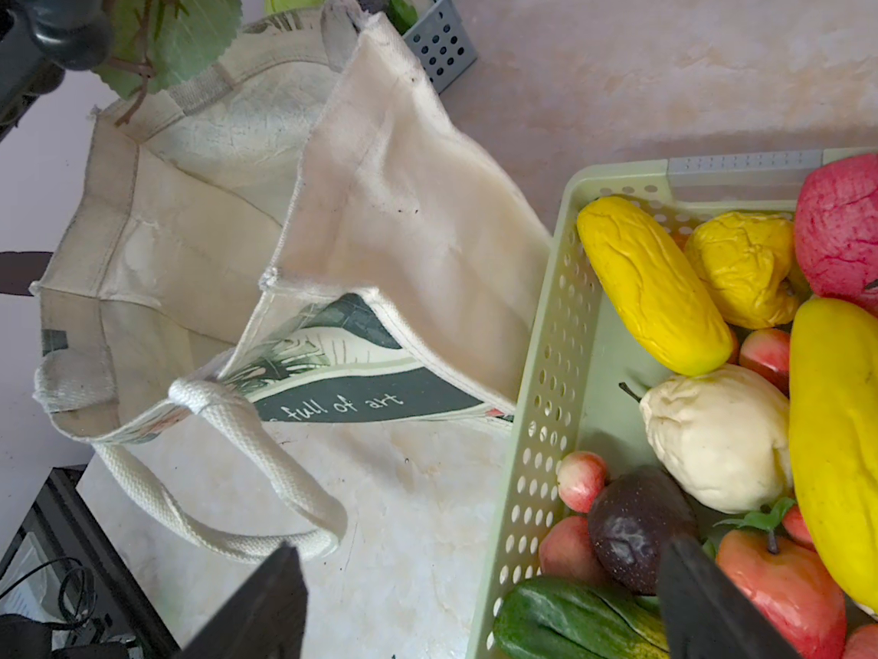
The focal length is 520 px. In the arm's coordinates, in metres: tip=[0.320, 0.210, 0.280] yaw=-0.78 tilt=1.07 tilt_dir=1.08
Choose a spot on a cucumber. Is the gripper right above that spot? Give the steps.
Cucumber: pixel (587, 640)
Spot straight below the gripper: (688, 583)
Gap right in the picture ≈ -0.043 m
Gap up in the picture ≈ -0.023 m
Picture right, in the arm's axes = (cos(yaw), sin(yaw)) = (cos(-0.78), sin(-0.78)) = (0.711, -0.703)
Picture up, in the arm's axes = (-sin(yaw), cos(yaw)) = (0.703, 0.711)
Move = gap right * picture right + gap up * picture up = -0.043 * (0.711, -0.703) + (-0.023) * (0.703, 0.711) = (-0.047, 0.014) m
New position = tip + move = (0.320, 0.210) + (-0.047, 0.014) = (0.273, 0.224) m
Length of the move = sqrt((-0.047)^2 + 0.014^2) = 0.049 m
Lined up (within 0.02 m)? 0.049 >= 0.02, so no
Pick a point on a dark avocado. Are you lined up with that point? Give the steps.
Dark avocado: pixel (634, 526)
Spot straight below the gripper: (688, 583)
Gap right in the picture ≈ -0.013 m
Gap up in the picture ≈ 0.024 m
Picture right, in the arm's axes = (cos(yaw), sin(yaw)) = (cos(-0.78), sin(-0.78)) = (0.711, -0.703)
Picture up, in the arm's axes = (-sin(yaw), cos(yaw)) = (0.703, 0.711)
Move = gap right * picture right + gap up * picture up = -0.013 * (0.711, -0.703) + 0.024 * (0.703, 0.711) = (0.008, 0.026) m
New position = tip + move = (0.320, 0.210) + (0.008, 0.026) = (0.328, 0.236) m
Length of the move = sqrt(0.008^2 + 0.026^2) = 0.027 m
Lined up (within 0.02 m)? 0.027 >= 0.02, so no
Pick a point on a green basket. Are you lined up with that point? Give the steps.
Green basket: pixel (531, 395)
Spot straight below the gripper: (688, 583)
Gap right in the picture ≈ -0.059 m
Gap up in the picture ≈ 0.091 m
Picture right, in the arm's axes = (cos(yaw), sin(yaw)) = (cos(-0.78), sin(-0.78)) = (0.711, -0.703)
Picture up, in the arm's axes = (-sin(yaw), cos(yaw)) = (0.703, 0.711)
Move = gap right * picture right + gap up * picture up = -0.059 * (0.711, -0.703) + 0.091 * (0.703, 0.711) = (0.022, 0.106) m
New position = tip + move = (0.320, 0.210) + (0.022, 0.106) = (0.342, 0.316) m
Length of the move = sqrt(0.022^2 + 0.106^2) = 0.108 m
Lined up (within 0.02 m)? 0.108 >= 0.02, so no
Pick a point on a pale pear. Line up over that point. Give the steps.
Pale pear: pixel (717, 447)
Spot straight below the gripper: (688, 583)
Gap right in the picture ≈ 0.034 m
Gap up in the picture ≈ 0.055 m
Picture right, in the arm's axes = (cos(yaw), sin(yaw)) = (cos(-0.78), sin(-0.78)) = (0.711, -0.703)
Picture up, in the arm's axes = (-sin(yaw), cos(yaw)) = (0.703, 0.711)
Move = gap right * picture right + gap up * picture up = 0.034 * (0.711, -0.703) + 0.055 * (0.703, 0.711) = (0.063, 0.015) m
New position = tip + move = (0.320, 0.210) + (0.063, 0.015) = (0.383, 0.225) m
Length of the move = sqrt(0.063^2 + 0.015^2) = 0.065 m
Lined up before moving (within 0.02 m)? 0.065 >= 0.02, so no
